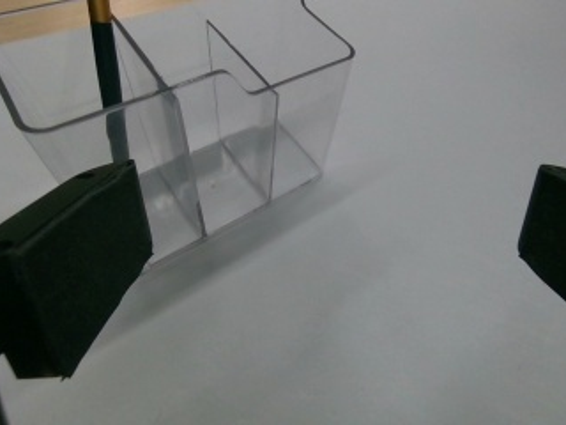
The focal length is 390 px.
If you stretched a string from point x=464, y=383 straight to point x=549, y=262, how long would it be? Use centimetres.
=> Just about 12.2cm.
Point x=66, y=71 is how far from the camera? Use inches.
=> 6.3in, roughly.
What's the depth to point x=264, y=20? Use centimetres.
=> 19.4cm from the camera.
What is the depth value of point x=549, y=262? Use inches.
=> Estimated at 3.1in.
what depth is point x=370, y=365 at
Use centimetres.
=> Somewhere near 17.8cm.
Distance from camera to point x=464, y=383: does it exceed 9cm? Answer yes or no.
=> Yes
